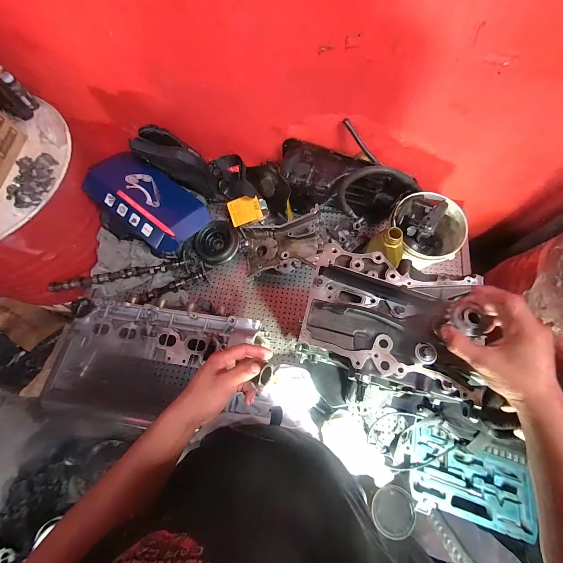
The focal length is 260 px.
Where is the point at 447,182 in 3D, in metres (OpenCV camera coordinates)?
(0.554, -0.330, 0.880)

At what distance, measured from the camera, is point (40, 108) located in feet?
2.473

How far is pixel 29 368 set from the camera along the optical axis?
1338 mm

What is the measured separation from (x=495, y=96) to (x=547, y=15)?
0.157 meters

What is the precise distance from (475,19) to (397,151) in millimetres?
317

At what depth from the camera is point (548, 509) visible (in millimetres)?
283

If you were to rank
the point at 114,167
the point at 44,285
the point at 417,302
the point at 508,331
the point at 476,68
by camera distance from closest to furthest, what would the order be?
the point at 508,331 → the point at 417,302 → the point at 476,68 → the point at 114,167 → the point at 44,285

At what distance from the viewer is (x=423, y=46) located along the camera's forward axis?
575 mm

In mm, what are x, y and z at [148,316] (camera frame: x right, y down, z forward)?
(-316, 82, 627)

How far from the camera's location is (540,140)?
718mm

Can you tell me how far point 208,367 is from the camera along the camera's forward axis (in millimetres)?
365

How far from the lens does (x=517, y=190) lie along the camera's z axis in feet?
2.806

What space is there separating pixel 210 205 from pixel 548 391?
3.067 feet

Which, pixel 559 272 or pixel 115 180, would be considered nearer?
pixel 559 272

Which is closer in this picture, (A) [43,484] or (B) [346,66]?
(B) [346,66]

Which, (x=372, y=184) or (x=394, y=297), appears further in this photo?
(x=372, y=184)

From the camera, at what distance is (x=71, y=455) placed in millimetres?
1225

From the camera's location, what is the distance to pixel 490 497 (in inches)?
24.16

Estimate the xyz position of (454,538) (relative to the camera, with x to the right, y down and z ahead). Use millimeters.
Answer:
(409, 605, 623)

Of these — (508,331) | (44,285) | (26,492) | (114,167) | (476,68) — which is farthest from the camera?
(26,492)

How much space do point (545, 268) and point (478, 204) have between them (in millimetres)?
343

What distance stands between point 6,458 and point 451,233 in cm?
207.7

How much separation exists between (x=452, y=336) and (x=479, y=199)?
0.818 metres
